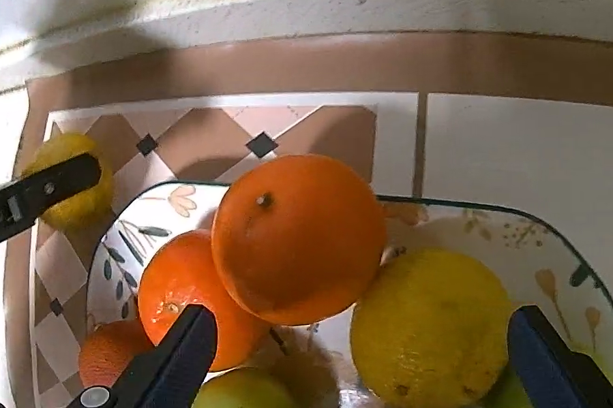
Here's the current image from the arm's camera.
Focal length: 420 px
[request] Suppose the robot spins its wrist half a turn around the camera's viewing axis. Would the large orange located at (296, 229) then appear right or left of the yellow fruit located at (429, 325)?
[reply] right
[request] If the yellow fruit located at (429, 325) and the large orange located at (296, 229) were accidentally swapped, on which side of the large orange located at (296, 229) would the yellow fruit located at (429, 325) then be, right or left?
[reply] left
